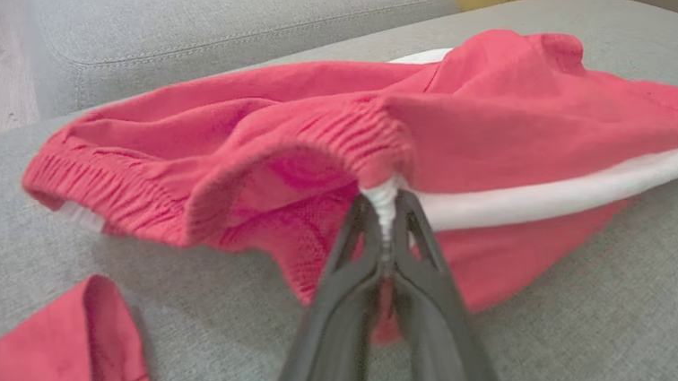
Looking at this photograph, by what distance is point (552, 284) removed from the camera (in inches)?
7.14

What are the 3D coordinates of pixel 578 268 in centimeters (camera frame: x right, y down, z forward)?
(10.7, 3.5, 18.8)

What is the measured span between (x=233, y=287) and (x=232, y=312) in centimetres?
1.2

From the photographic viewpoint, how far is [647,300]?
175mm

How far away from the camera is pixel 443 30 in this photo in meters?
0.415

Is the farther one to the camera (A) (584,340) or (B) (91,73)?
(B) (91,73)

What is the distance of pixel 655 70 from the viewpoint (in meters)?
0.341

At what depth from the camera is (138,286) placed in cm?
18.4

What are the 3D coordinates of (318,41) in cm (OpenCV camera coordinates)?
(-2.5, -18.6, 54.4)

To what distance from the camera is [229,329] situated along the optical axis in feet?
0.555

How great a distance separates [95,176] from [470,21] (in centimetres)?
40.3

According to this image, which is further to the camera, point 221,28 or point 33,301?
point 221,28

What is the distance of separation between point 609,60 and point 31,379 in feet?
1.395

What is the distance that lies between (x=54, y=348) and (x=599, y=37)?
46.5 centimetres

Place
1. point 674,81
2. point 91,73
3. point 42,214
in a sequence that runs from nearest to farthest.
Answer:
point 42,214 → point 674,81 → point 91,73

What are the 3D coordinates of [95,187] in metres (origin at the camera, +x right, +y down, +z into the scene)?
(-0.086, -0.001, 0.164)

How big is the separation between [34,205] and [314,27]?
394 mm

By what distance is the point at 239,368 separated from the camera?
0.519ft

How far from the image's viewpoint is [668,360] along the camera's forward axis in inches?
6.13

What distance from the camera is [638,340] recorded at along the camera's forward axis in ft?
0.532

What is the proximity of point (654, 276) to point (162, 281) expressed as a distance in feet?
0.695

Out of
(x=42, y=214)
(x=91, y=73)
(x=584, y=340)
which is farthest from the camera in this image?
(x=91, y=73)
